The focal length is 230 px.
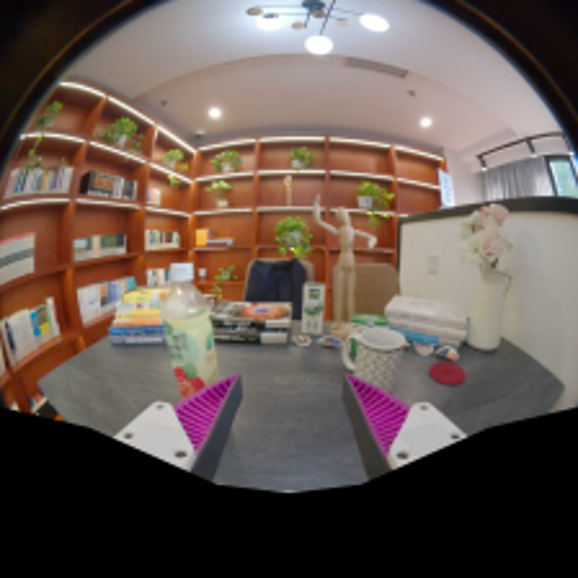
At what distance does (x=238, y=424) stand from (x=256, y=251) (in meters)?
2.382

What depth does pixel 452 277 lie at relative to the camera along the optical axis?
786 millimetres

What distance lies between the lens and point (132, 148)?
1312 mm

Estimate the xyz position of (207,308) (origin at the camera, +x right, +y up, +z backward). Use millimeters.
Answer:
(-111, -28, -288)

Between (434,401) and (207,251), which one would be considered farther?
(207,251)

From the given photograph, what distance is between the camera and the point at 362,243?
2.527 m

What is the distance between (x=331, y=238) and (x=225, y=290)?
4.769 feet

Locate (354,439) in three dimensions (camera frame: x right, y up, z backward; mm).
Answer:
(83, -195, -231)

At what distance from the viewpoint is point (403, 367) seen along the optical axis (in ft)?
1.304

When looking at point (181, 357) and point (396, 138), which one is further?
point (396, 138)

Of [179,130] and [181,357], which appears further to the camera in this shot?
[179,130]

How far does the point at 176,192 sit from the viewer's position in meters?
2.465

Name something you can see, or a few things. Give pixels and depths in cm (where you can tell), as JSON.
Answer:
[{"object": "grey table", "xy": [290, 403], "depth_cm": 31.5}, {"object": "books", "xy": [104, 187]}, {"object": "clutter", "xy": [254, 326], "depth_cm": 55.8}, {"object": "clear container", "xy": [192, 339]}, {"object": "white vase", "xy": [483, 308]}]

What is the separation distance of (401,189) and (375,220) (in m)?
0.603

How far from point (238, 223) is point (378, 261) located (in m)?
1.770

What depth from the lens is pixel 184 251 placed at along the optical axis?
9.134ft

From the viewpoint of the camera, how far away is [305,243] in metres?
2.376

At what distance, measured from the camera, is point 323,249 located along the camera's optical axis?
2.481 meters
